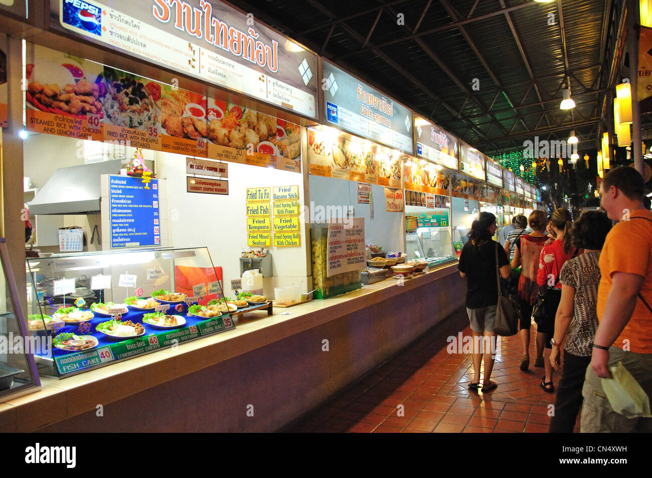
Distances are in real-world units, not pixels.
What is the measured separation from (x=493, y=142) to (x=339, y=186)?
1533 cm

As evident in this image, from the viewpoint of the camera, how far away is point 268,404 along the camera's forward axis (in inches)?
142

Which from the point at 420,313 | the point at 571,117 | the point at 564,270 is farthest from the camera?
the point at 571,117

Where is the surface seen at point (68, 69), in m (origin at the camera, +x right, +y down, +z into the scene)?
(-1.52, -1.00, 2.50)

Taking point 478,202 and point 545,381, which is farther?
point 478,202

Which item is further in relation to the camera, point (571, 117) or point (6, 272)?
point (571, 117)

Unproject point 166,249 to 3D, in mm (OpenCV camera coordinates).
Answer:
(-1272, 80, 3381)

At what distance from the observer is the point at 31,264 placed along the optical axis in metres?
2.45

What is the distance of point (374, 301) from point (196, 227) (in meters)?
2.39

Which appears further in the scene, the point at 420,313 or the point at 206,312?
the point at 420,313

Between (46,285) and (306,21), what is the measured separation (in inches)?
312

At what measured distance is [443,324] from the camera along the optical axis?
25.5 ft

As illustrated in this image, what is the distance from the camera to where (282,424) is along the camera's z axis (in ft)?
12.3

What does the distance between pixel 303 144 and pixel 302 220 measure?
80 cm

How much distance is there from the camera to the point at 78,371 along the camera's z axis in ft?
7.27

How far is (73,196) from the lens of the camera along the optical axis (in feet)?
20.1

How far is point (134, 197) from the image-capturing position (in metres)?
5.87

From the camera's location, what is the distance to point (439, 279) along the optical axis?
7.95m

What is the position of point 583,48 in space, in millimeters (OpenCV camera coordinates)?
(6492, -4792, 10703)

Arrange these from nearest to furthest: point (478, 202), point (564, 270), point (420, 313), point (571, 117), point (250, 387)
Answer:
point (564, 270), point (250, 387), point (420, 313), point (478, 202), point (571, 117)

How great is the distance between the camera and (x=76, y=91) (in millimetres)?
2531

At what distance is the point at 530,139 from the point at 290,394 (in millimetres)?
20773

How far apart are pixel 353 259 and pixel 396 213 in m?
2.24
